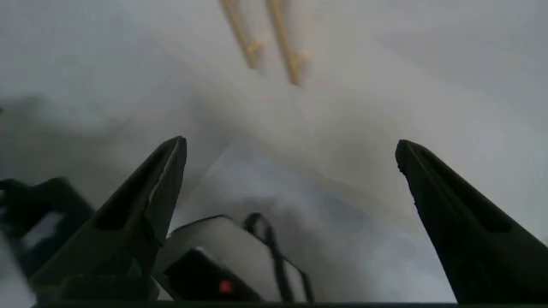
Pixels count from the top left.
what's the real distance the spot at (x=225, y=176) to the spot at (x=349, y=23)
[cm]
75.3 cm.

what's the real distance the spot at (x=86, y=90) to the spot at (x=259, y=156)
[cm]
52.7 cm.

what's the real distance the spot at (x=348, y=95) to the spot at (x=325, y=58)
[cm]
7.0 cm.

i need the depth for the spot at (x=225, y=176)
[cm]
97.0 cm.

